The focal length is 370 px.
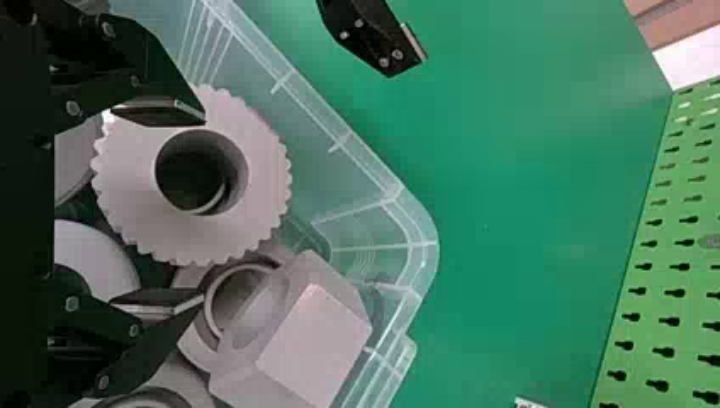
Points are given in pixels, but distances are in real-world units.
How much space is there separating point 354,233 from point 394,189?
0.254 ft

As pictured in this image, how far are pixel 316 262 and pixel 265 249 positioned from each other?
0.058 m

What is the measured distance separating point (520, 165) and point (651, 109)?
19.20 inches

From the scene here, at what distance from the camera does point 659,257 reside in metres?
0.614

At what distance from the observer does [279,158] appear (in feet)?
0.766

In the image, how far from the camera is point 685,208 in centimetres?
64.1

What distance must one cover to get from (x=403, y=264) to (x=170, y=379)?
166mm

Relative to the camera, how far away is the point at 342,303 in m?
0.205

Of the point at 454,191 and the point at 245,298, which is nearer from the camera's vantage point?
the point at 245,298

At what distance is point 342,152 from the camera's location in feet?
0.737

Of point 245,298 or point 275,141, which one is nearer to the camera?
point 275,141

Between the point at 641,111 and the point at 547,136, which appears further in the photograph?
the point at 641,111

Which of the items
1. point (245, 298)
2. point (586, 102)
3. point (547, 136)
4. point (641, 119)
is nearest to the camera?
point (245, 298)

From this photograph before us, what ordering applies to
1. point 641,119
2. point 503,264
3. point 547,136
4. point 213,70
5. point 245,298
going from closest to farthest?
point 213,70 < point 245,298 < point 503,264 < point 547,136 < point 641,119

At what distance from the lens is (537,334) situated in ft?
1.640

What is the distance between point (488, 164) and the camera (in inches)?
19.57

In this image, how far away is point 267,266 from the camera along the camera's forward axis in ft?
0.893

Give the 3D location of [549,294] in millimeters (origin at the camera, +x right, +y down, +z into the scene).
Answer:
(270, 126, 524)

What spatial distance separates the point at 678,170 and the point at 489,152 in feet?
1.585

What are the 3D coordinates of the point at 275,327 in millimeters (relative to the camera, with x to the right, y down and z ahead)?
(-44, 61, 187)

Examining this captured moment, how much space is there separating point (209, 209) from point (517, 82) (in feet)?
1.608

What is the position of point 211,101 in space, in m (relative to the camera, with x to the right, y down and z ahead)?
(-0.089, -0.063, 0.216)

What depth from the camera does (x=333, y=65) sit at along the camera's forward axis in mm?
393
